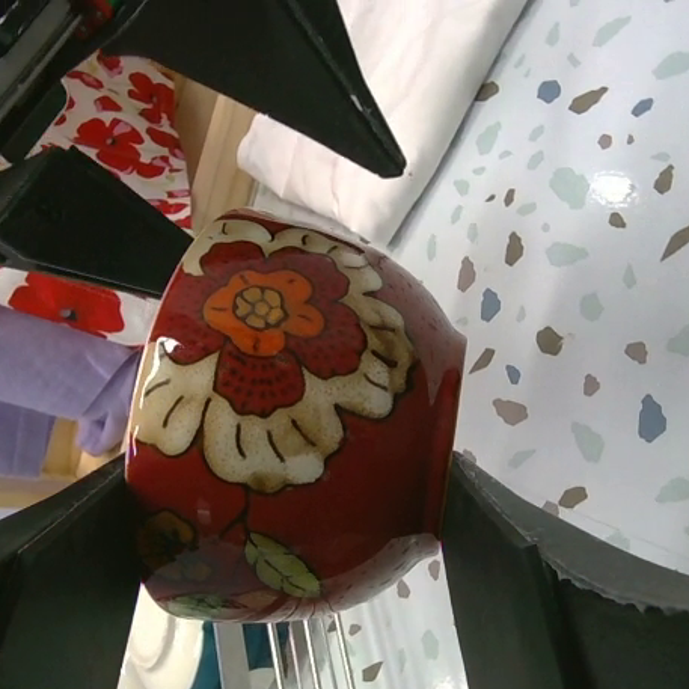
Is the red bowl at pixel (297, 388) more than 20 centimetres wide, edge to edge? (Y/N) N
